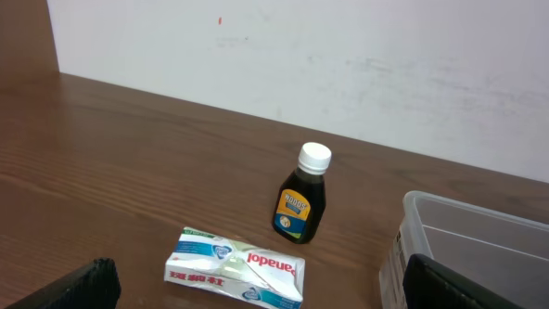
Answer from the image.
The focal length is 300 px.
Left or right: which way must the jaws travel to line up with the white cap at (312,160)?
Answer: right
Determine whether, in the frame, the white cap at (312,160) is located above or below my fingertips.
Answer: above
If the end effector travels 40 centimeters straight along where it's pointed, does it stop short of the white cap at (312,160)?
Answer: no
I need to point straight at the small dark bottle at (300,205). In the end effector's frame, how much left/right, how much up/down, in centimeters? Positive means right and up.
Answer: (4.8, -10.4)
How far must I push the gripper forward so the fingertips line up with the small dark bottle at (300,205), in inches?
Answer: 7.6
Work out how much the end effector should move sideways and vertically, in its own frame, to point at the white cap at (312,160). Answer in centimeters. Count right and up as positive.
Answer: (5.6, -5.1)
